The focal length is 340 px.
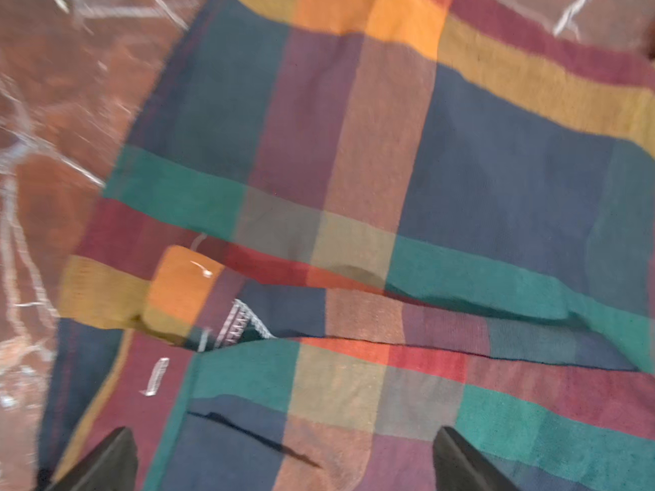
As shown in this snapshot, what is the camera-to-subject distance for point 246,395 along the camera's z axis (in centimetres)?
18.7

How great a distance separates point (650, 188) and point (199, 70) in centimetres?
32.5

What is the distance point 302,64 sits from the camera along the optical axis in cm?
22.8

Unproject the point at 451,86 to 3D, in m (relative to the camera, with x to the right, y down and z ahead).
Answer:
(0.083, -0.103, 0.250)

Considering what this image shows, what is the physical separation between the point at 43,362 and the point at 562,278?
327 millimetres

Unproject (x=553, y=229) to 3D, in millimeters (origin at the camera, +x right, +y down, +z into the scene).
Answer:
(149, -10, 249)

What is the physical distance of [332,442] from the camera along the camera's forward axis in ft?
0.646

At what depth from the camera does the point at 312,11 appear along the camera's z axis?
0.759 feet

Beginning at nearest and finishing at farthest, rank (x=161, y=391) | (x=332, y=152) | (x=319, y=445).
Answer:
(x=161, y=391), (x=319, y=445), (x=332, y=152)

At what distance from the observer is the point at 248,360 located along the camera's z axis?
0.187 meters

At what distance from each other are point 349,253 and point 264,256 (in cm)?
5.6

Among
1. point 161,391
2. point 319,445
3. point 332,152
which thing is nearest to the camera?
point 161,391

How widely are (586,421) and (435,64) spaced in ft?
0.756

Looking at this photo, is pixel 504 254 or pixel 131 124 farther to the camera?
pixel 504 254

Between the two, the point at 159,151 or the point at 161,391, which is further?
the point at 159,151

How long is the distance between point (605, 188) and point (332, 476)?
0.257 metres

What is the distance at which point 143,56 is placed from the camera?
0.679ft

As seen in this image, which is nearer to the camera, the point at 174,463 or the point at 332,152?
the point at 174,463

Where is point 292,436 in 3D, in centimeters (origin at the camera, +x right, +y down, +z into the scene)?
(-2.1, 10.3, 19.2)

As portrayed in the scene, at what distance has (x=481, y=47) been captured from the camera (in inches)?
10.17

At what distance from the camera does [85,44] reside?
20.0cm

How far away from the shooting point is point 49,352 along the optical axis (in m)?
0.178

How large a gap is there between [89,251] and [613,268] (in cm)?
34.3
